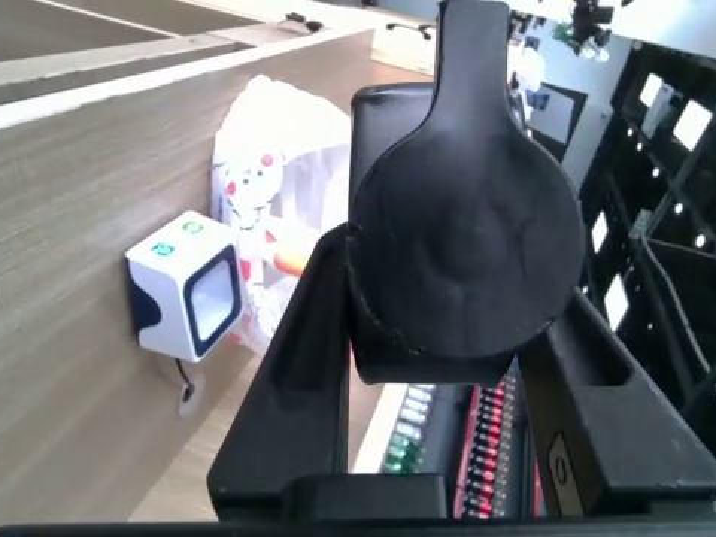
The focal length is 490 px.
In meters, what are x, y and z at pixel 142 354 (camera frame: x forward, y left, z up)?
(0.503, 0.215, -0.086)

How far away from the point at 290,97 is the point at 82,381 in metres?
0.342

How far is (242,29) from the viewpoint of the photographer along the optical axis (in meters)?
0.737

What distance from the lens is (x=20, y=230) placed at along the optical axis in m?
0.317

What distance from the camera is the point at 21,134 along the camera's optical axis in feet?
0.968

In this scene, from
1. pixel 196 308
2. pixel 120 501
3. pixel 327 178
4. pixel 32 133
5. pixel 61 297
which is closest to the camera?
pixel 32 133

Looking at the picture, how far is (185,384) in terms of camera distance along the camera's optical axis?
62.1 cm

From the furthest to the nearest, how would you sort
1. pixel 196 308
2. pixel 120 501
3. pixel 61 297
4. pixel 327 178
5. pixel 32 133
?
pixel 327 178 → pixel 120 501 → pixel 196 308 → pixel 61 297 → pixel 32 133

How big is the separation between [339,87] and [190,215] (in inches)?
17.38

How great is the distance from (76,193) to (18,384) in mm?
142

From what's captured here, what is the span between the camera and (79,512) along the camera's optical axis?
19.16 inches

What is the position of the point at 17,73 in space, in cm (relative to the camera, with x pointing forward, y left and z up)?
(39.1, 26.3, 15.1)

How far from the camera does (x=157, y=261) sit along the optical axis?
420 mm

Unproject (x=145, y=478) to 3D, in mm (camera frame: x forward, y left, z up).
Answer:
(599, 254, -252)

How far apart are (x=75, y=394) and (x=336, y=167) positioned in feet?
1.348

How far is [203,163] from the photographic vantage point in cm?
49.6

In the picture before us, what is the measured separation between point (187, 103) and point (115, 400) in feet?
0.947

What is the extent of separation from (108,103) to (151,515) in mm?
474

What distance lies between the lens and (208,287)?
1.528 ft

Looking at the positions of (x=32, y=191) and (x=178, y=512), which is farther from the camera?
(x=178, y=512)

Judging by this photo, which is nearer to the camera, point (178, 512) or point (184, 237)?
point (184, 237)

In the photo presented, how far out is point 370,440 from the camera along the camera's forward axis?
0.528 meters
